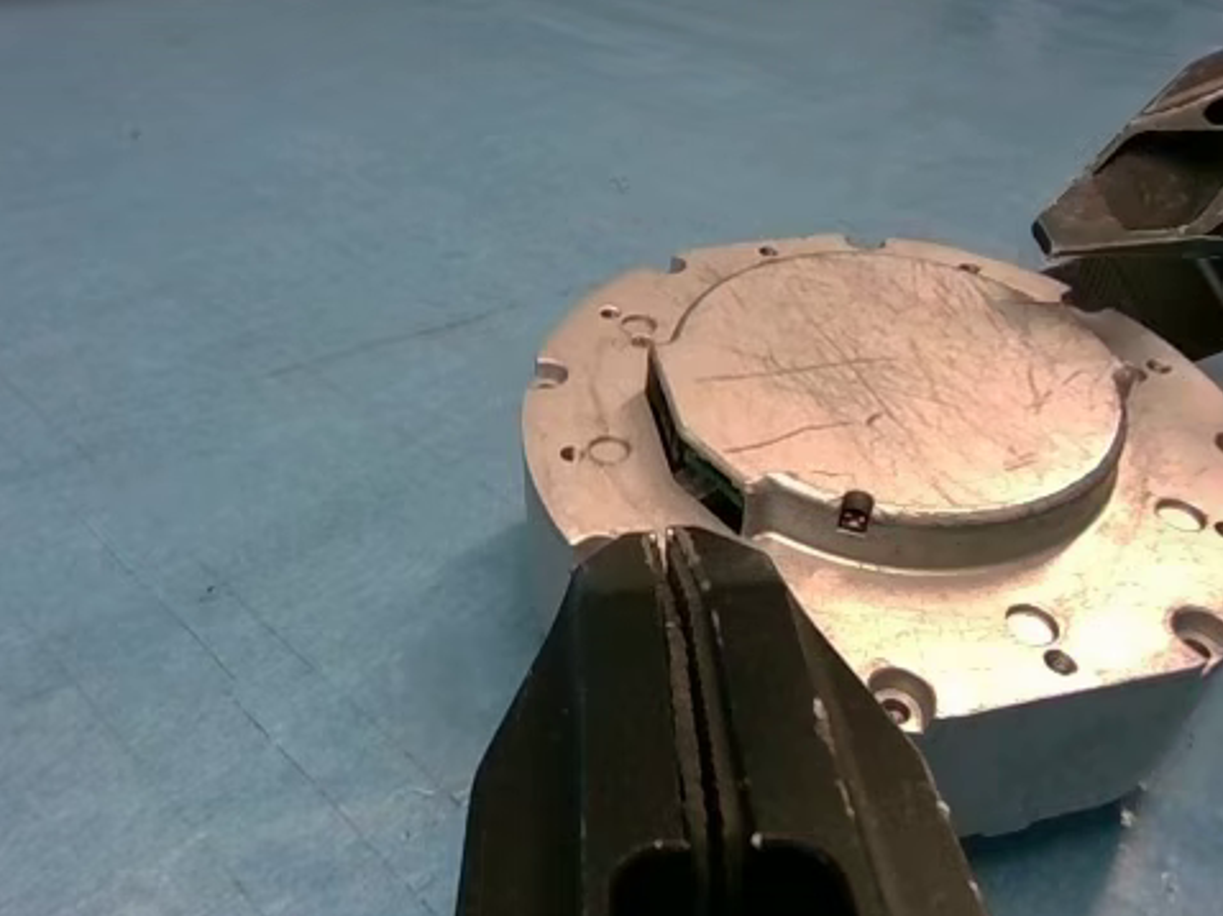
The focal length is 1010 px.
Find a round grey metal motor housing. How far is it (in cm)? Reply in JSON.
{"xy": [1009, 500], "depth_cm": 10.8}
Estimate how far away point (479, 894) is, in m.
0.060
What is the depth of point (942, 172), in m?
0.320
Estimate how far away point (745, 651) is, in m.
0.074
